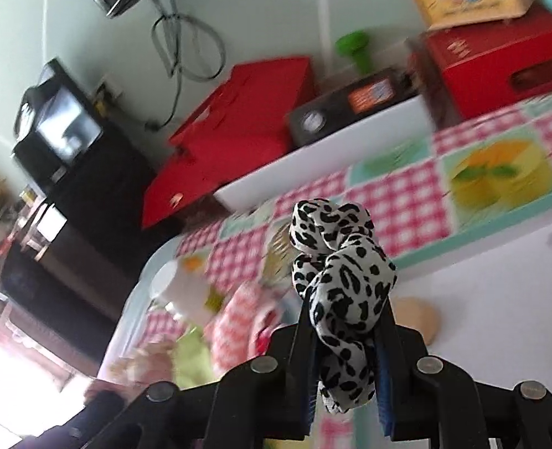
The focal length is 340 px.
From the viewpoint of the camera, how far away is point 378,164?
418 millimetres

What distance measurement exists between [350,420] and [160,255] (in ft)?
1.829

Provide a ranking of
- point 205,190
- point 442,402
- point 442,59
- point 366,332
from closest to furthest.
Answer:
point 442,402
point 366,332
point 442,59
point 205,190

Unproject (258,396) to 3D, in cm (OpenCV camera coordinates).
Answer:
(-0.5, 3.9, 7.0)

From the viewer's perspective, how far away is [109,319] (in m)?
0.848

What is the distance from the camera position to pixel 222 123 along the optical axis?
59.3 centimetres

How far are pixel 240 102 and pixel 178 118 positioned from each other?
355mm

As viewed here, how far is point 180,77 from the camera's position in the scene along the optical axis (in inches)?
32.15

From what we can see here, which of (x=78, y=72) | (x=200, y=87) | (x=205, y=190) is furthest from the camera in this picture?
(x=78, y=72)

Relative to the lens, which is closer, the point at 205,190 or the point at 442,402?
the point at 442,402

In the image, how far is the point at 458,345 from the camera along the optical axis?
20.8cm

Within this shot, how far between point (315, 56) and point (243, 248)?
47.5 cm

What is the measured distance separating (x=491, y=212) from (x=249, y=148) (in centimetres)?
39.7

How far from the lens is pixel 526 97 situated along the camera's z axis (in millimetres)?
363

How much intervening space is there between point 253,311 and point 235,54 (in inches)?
25.63

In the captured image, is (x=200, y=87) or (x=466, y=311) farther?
(x=200, y=87)

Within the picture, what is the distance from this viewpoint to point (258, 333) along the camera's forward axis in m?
0.302

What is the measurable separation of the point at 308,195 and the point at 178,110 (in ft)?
1.945

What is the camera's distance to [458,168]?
1.053 ft

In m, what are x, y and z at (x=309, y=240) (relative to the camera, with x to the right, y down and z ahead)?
(0.013, 0.006, 0.128)

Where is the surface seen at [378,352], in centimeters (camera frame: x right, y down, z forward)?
(2.5, 3.4, 8.1)

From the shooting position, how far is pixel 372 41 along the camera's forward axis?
635mm

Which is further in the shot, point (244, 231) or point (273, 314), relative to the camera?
point (244, 231)
